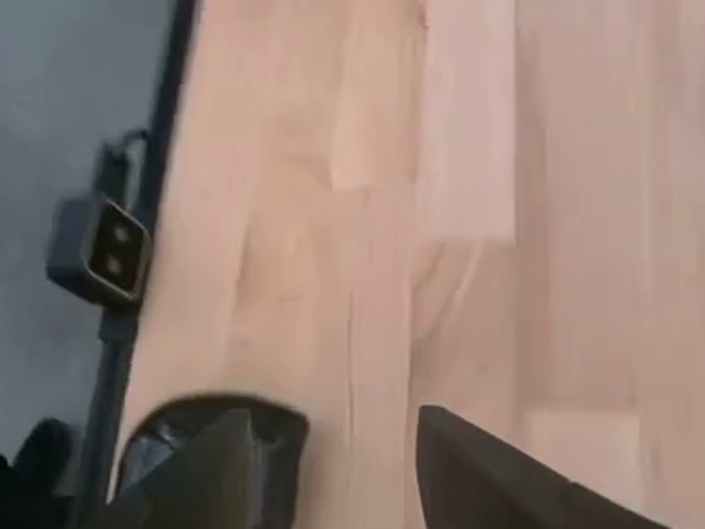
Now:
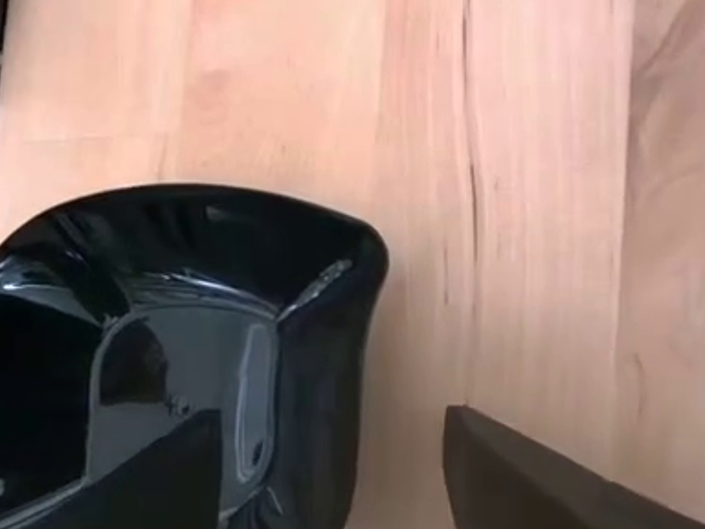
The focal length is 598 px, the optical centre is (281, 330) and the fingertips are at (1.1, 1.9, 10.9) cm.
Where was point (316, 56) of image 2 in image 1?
[288, 335]
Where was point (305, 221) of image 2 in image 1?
[274, 412]
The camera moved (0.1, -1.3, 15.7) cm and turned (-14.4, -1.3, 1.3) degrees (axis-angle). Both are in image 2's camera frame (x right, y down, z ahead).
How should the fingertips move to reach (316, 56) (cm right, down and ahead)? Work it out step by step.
Same point in image 1: (288, 335)
Lens distortion: small
Without the rotation = (288, 335) rotated by (14.4, 1.3, -1.3) degrees = (300, 181)
Disparity in y = 181 - 56 = 125 px
Pixels from centre = 181 - 330 = -149 px
Depth = (focal length × move down - pixels from centre × move ahead) / disparity = (598 × (-1.3) - (-149) × 15.7) / 125 = (-777.4 - (-2339.3)) / 125 = 1561.9 / 125 = 12.5 cm
Right of the camera = (x - centre x) × depth / focal length = (316 - 281) × 12.5 / 598 = 0.7 cm
Down from the camera = (y - centre y) × depth / focal length = (56 - 330) × 12.5 / 598 = -5.7 cm
From the fingertips = (right, down, depth) - fingertips = (0.7, -5.7, 12.5) - (1.1, 1.9, 10.9) = (-0.4, -7.6, 1.6) cm
Between the fingers? no
